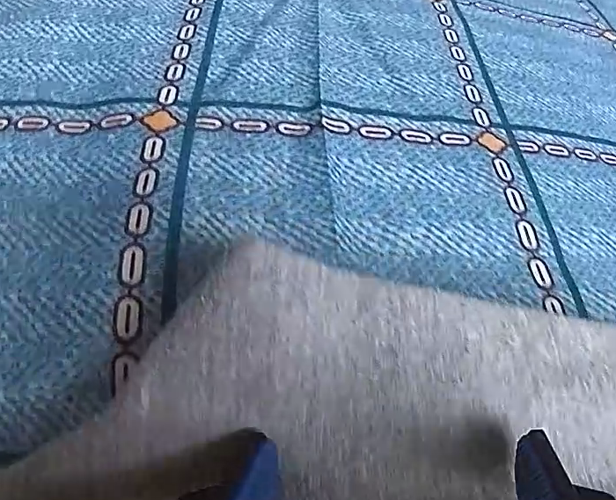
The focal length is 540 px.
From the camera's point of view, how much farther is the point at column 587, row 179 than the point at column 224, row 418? 3.9 inches.
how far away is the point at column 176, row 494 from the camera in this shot 3.8 inches.
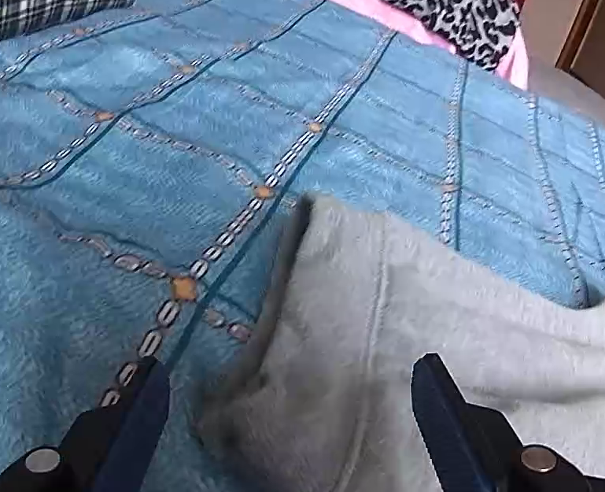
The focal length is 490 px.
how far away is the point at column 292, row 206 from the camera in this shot 12.1 inches.
